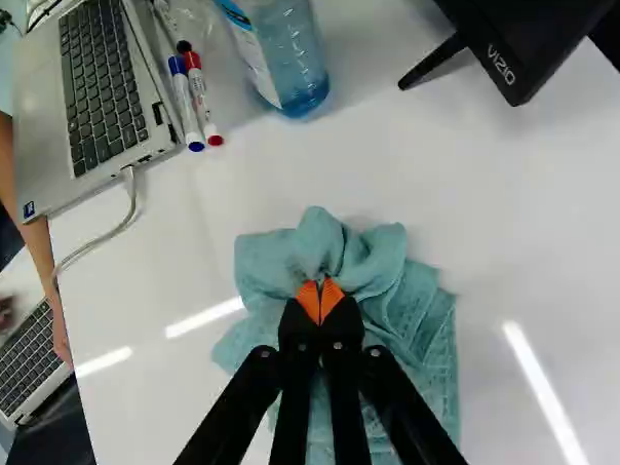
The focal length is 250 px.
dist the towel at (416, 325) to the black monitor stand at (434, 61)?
I get 225 mm.
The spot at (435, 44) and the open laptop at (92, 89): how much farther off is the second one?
Close to 63 mm.
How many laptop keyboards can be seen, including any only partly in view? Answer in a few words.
Two keyboards
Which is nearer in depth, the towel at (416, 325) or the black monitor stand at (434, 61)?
The towel is nearer.
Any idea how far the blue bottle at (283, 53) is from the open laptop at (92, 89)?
approx 273 mm
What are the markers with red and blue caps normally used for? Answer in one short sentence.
They are used for writing or drawing.
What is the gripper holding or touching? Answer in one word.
Towel
